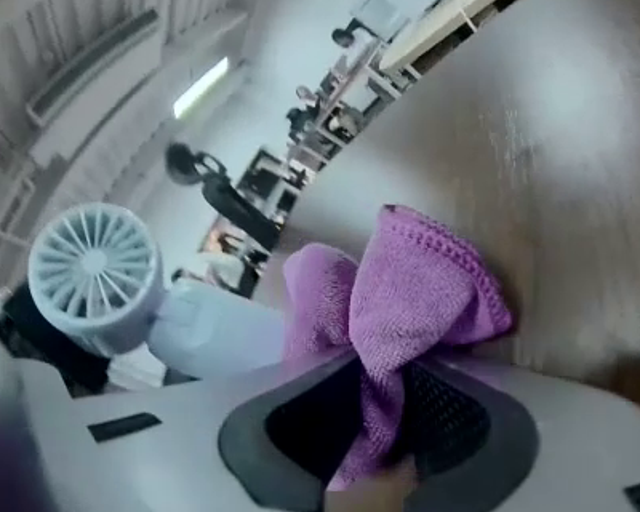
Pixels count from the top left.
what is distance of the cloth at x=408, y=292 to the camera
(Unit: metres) 0.079 m.
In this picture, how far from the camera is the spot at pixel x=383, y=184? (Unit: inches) 9.1 in.
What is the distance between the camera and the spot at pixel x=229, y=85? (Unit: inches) 146.5 in.
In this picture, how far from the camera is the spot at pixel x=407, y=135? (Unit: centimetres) 22.9 cm.
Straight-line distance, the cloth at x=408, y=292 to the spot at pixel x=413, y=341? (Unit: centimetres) 1.7 cm.
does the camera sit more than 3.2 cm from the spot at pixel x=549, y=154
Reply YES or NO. YES.
